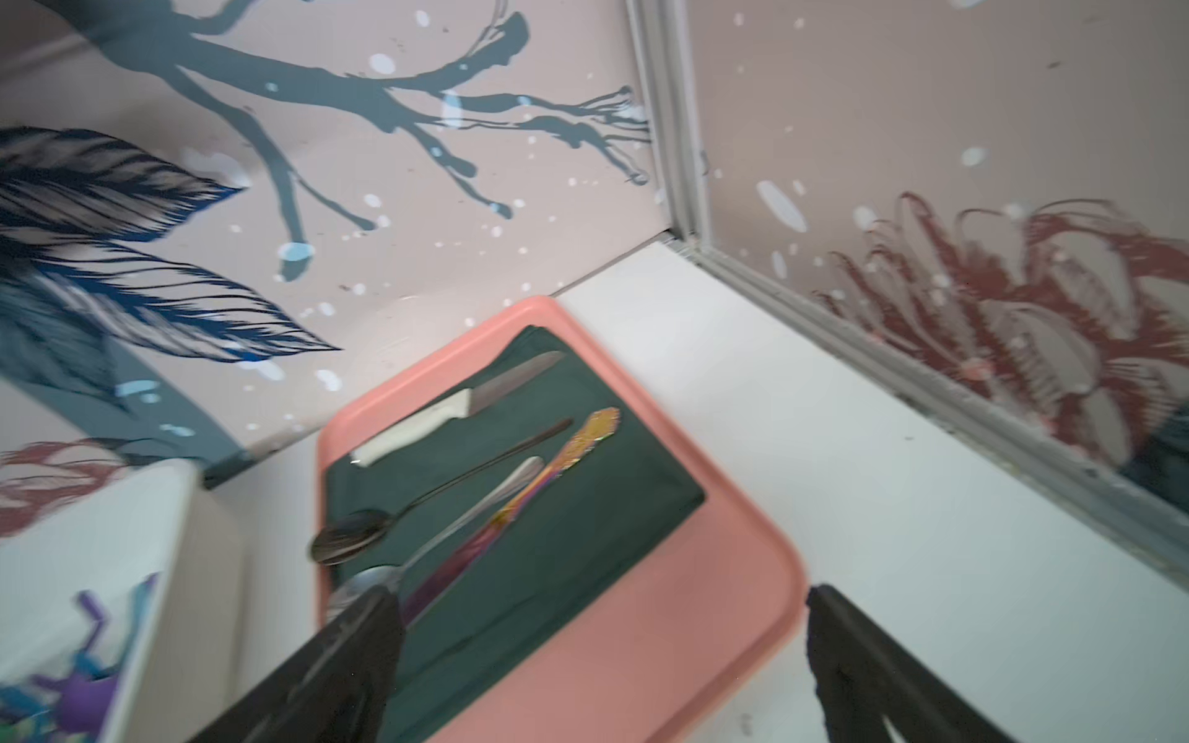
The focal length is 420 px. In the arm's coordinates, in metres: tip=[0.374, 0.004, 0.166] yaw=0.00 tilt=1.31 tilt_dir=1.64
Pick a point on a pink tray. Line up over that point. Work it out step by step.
Pink tray: pixel (675, 617)
Spot straight below the gripper: (683, 739)
Error right in the image ≈ 0.003 m
Error up in the image ≈ 0.049 m
Image right, in the arm's axes = (cos(yaw), sin(yaw)) = (cos(0.00), sin(0.00)) = (1.000, 0.000)
Image up, in the arm's axes = (-sin(yaw), cos(yaw)) = (0.000, 1.000)
Move = error right × image right + error up × image up = 0.003 × (1.000, 0.000) + 0.049 × (0.000, 1.000) = (0.003, 0.049) m
Goal = tip + move = (0.374, 0.004) + (0.003, 0.049) = (0.377, 0.053) m
Distance to move = √(0.003² + 0.049²) = 0.049 m
Already lined up (within 0.02 m)? 0.049 ≥ 0.02, so no
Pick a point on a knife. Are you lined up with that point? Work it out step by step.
Knife: pixel (449, 412)
Spot straight below the gripper: (683, 739)
Error right in the image ≈ -0.180 m
Error up in the image ≈ 0.223 m
Image right, in the arm's axes = (cos(yaw), sin(yaw)) = (cos(0.00), sin(0.00)) = (1.000, 0.000)
Image up, in the arm's axes = (-sin(yaw), cos(yaw)) = (0.000, 1.000)
Move = error right × image right + error up × image up = -0.180 × (1.000, 0.000) + 0.223 × (0.000, 1.000) = (-0.180, 0.223) m
Goal = tip + move = (0.374, 0.004) + (-0.180, 0.223) = (0.194, 0.227) m
Distance to move = √((-0.180)² + 0.223²) = 0.287 m
Lined up (within 0.02 m)? 0.287 ≥ 0.02, so no
